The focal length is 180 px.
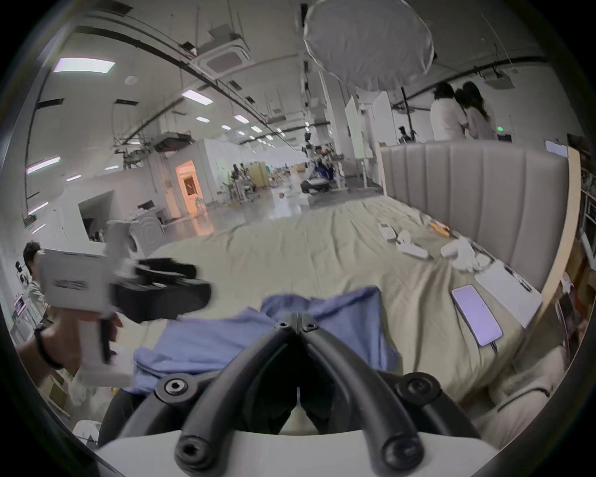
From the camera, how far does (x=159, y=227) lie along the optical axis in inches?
94.64

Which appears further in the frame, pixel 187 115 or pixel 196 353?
pixel 187 115

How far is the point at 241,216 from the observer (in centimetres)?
403.8

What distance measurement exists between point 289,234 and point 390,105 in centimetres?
257.5

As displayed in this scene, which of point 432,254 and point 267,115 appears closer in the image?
point 432,254

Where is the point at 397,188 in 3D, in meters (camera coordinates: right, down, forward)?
(0.598, -0.298, 0.925)

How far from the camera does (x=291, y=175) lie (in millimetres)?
6802

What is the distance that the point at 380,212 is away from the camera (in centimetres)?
86.4

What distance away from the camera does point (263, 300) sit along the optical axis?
456 mm

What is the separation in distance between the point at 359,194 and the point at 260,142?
18.569 ft

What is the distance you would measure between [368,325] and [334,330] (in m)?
0.071

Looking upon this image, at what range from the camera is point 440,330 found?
0.792 feet

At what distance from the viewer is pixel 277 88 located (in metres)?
5.937

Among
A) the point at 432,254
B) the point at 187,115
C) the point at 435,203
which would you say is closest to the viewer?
the point at 432,254

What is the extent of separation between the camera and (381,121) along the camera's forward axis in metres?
2.405

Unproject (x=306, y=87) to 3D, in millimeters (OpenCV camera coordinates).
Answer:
(343, -6248, 5530)

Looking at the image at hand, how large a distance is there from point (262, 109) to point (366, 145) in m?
5.969

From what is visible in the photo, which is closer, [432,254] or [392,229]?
[432,254]

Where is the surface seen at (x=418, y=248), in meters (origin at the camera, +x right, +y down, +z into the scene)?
(0.375, 0.031, 0.467)

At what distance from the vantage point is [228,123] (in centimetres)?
639.7

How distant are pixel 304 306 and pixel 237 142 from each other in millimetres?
8489

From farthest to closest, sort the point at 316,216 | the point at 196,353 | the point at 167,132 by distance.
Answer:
the point at 167,132
the point at 316,216
the point at 196,353

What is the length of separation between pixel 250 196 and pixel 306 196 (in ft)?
11.300
